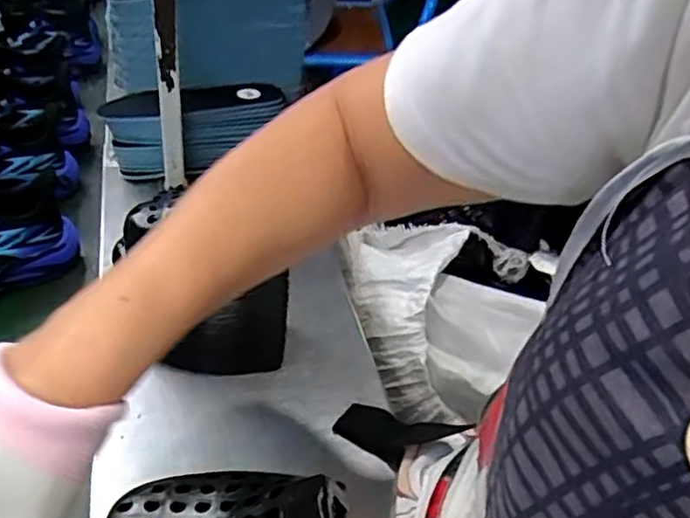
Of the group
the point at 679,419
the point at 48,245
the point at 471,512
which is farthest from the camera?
the point at 48,245

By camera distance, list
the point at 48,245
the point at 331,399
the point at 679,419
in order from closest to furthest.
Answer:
the point at 679,419 < the point at 331,399 < the point at 48,245

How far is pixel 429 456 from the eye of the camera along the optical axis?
45.8cm

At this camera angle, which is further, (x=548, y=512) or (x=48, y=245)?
(x=48, y=245)

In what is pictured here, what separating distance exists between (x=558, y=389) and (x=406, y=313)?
55.7cm

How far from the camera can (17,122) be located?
2.419ft

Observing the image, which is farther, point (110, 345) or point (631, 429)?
point (110, 345)

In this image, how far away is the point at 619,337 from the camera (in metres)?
0.214

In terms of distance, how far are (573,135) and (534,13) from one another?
46 mm

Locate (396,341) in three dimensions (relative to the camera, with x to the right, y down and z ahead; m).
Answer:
(0.054, 0.100, 0.776)

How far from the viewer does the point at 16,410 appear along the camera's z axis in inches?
8.22

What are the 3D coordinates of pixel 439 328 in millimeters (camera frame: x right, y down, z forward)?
(105, 89, 817)

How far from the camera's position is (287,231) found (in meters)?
0.327

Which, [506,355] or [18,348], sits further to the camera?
[506,355]

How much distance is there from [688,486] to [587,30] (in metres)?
0.156

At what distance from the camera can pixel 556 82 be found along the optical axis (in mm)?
273

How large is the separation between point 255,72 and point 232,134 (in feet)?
0.285

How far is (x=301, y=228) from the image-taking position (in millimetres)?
334

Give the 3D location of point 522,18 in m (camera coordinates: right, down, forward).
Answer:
(0.060, -0.085, 0.279)

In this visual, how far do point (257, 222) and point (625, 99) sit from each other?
14.6 centimetres

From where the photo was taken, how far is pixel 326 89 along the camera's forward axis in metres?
0.368

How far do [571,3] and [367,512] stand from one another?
320 millimetres

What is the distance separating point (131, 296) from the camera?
25.5 centimetres
